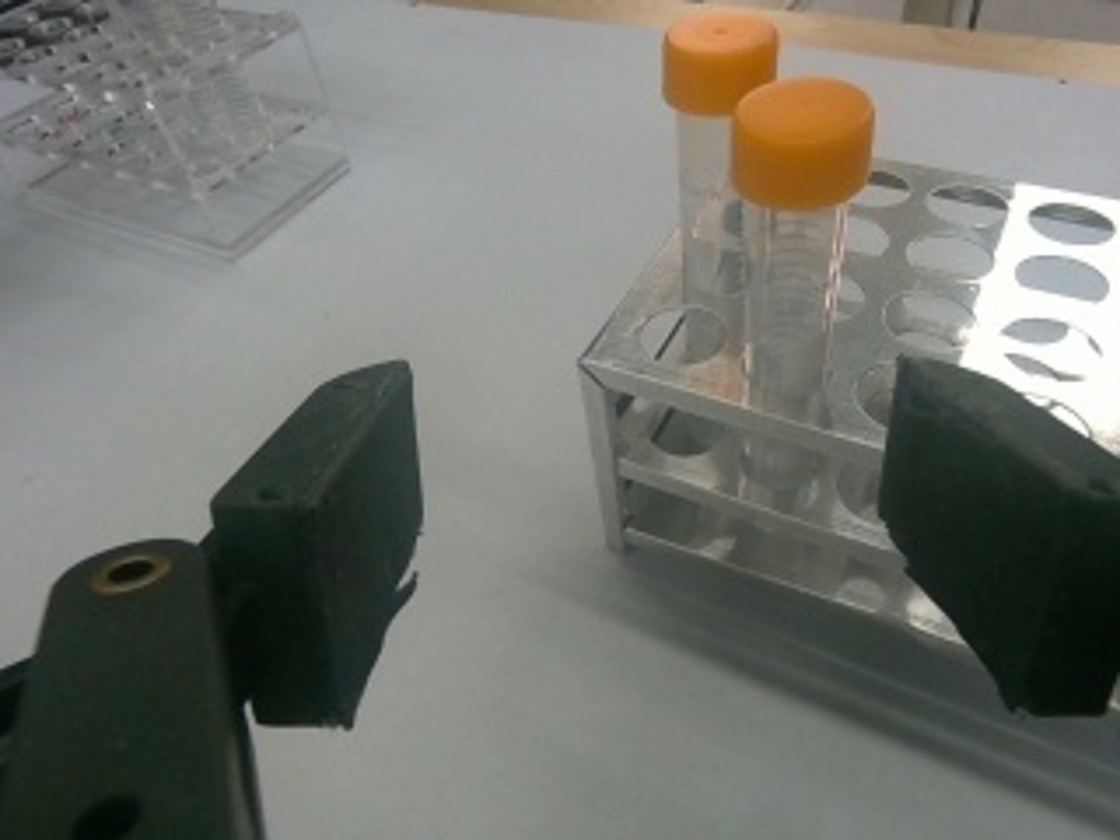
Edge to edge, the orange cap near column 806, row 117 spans 19 mm.
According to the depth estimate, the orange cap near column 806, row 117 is 110 mm from the camera.
